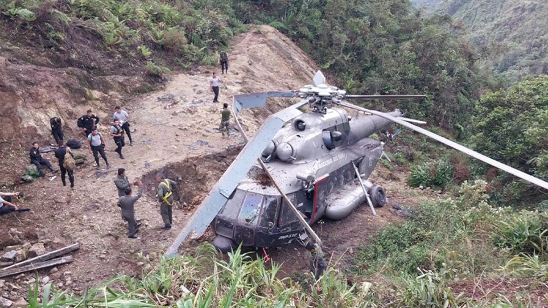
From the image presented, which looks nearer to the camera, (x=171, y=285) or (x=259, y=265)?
(x=171, y=285)

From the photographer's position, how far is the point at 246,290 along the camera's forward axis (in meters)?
3.68

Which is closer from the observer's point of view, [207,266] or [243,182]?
[207,266]

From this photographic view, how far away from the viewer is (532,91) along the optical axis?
1357 cm

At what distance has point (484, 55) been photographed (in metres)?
25.6

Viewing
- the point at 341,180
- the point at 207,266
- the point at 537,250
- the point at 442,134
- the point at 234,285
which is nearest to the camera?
the point at 234,285

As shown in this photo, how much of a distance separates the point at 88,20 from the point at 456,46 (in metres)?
21.1

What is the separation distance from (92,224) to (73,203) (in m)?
1.01

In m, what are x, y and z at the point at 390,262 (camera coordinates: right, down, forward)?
(2.44, 2.27, 7.62)

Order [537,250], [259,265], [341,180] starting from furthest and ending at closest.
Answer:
1. [341,180]
2. [537,250]
3. [259,265]

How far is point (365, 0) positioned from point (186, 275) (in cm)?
2429

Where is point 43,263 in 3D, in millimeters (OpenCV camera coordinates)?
(-4173, 1974, 6607)

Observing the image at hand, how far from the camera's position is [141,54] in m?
14.8

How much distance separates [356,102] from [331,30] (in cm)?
496

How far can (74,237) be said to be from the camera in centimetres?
745

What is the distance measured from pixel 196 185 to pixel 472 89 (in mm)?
19321

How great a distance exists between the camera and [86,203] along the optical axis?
28.0 ft

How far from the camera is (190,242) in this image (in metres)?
7.98

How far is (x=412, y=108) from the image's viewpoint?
20359 mm

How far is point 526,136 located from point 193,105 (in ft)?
36.9

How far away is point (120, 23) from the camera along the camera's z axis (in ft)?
48.5

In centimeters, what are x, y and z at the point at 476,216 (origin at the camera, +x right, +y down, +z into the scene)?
(456, 141, 822)

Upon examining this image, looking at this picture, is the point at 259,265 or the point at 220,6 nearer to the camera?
the point at 259,265
